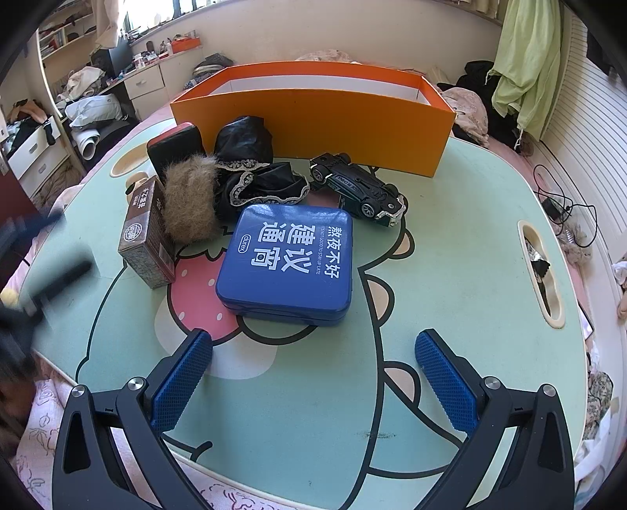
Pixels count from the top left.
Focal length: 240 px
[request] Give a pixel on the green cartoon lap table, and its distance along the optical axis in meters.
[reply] (451, 275), 0.134 m
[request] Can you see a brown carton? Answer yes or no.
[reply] yes
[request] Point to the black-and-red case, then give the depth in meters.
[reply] (174, 147), 0.126 m
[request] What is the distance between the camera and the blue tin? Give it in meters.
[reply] Depth: 0.114 m.
